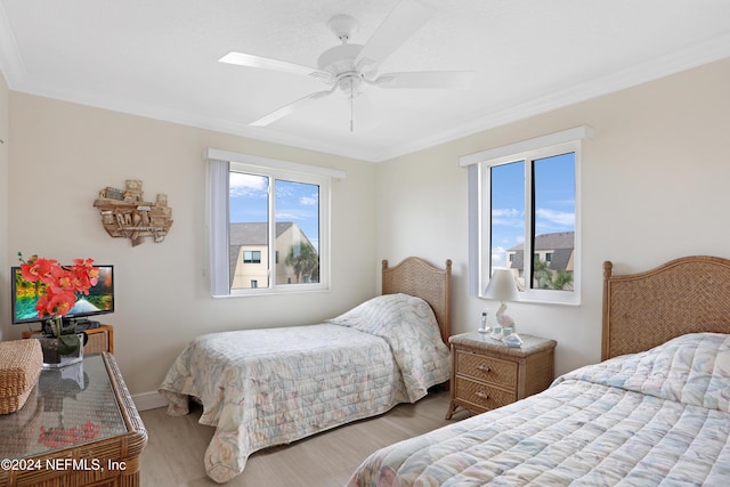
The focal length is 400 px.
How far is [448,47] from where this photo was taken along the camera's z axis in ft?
7.49

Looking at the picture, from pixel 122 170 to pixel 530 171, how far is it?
3222 millimetres

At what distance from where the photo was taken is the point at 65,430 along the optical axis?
1.04m

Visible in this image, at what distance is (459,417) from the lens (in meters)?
3.10

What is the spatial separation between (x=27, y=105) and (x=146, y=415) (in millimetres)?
2400

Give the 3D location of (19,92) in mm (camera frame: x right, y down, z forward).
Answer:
(-2357, -1029, 2738)

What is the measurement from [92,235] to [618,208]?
373cm

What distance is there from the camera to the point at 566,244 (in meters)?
2.99

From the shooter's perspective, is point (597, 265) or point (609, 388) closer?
point (609, 388)

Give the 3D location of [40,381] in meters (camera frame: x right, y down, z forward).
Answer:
(-1.16, 0.49, 1.43)

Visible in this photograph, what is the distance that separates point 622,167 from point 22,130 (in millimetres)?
4056

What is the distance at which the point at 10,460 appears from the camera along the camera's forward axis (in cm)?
88

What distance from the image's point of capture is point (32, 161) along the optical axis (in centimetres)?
278

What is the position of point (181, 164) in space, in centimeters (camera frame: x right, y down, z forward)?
(-155, -66, 339)

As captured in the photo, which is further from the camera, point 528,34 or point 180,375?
point 180,375

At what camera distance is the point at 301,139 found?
13.2 ft

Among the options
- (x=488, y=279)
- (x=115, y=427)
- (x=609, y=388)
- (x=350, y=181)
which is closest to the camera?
(x=115, y=427)

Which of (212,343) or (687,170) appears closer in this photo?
(687,170)

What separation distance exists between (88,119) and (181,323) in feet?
5.65

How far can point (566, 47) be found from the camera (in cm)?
229

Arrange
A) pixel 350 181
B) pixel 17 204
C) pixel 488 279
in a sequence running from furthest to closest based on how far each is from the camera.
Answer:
pixel 350 181
pixel 488 279
pixel 17 204

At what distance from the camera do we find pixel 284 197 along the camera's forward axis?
407 cm

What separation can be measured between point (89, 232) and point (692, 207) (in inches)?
158
